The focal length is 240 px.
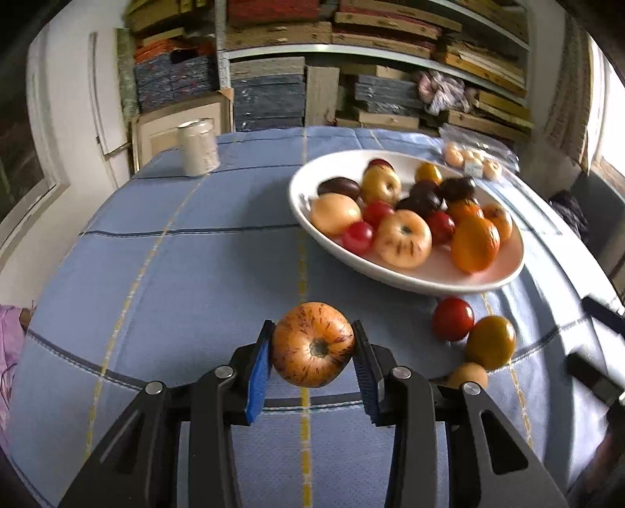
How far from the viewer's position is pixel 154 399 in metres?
0.057

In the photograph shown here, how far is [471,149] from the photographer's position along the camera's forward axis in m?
0.383

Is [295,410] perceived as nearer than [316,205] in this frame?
Yes

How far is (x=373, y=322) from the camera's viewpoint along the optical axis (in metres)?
0.161

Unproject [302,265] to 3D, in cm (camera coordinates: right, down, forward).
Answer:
(-0.9, 0.0, 19.9)

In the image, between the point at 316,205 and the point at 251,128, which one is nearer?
the point at 316,205

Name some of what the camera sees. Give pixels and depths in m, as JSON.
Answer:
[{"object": "cloth", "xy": [175, 274], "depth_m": 0.191}, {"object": "red tomato", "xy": [452, 319], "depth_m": 0.135}, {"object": "heaped white bowl", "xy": [390, 274], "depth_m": 0.143}, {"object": "streaked orange apple", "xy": [312, 344], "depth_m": 0.101}]

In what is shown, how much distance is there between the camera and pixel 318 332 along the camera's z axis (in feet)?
0.336

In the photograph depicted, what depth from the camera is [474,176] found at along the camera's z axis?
0.370 meters

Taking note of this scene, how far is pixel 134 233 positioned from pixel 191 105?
115.9 centimetres

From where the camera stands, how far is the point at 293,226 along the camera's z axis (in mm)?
236

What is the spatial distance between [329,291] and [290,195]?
0.091 meters

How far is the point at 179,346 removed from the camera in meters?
0.143

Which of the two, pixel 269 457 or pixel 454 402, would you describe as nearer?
pixel 454 402

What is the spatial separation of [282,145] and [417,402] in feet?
1.527

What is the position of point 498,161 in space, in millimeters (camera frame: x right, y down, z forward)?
(386, -220, 357)

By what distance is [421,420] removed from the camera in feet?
0.177

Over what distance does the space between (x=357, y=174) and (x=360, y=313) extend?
0.656 feet
